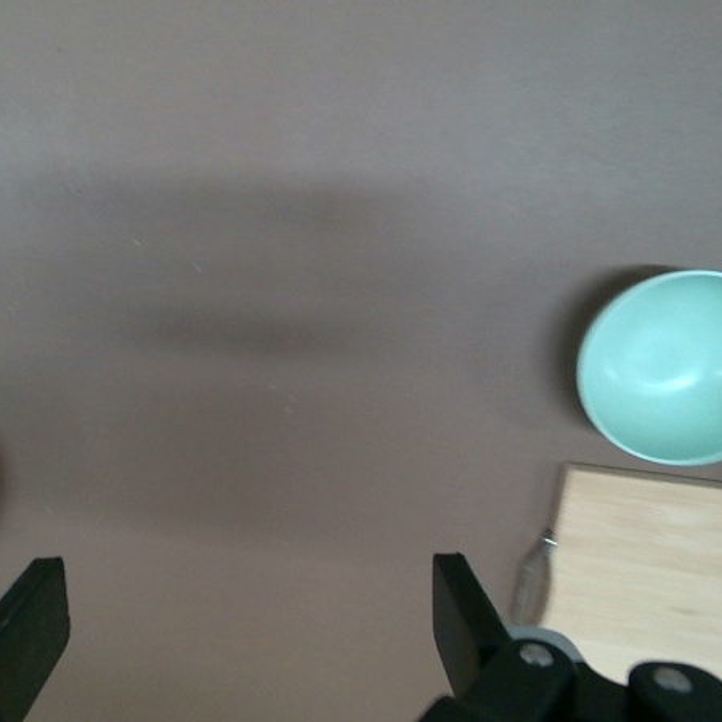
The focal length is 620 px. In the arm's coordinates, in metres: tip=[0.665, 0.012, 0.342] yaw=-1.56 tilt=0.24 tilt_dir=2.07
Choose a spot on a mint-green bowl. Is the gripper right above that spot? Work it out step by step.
Mint-green bowl: at (687, 366)
Where the gripper would land: (367, 317)
Error right in the image ~ 0.231 m
Error up in the image ~ -0.026 m
Image right, in the arm's axes = (cos(yaw), sin(yaw)) = (cos(-1.56), sin(-1.56)) = (0.011, -1.000)
Image up, in the arm's axes = (-sin(yaw), cos(yaw)) = (1.000, 0.011)
Move = error right * image right + error up * image up = 0.231 * (0.011, -1.000) + (-0.026) * (1.000, 0.011) = (-0.023, -0.231) m
Goal = tip + move = (0.665, 0.012) + (-0.023, -0.231) = (0.642, -0.219) m
Length of the move = sqrt((-0.023)**2 + (-0.231)**2) = 0.232 m
Lined up (within 0.02 m)? 0.232 >= 0.02, so no
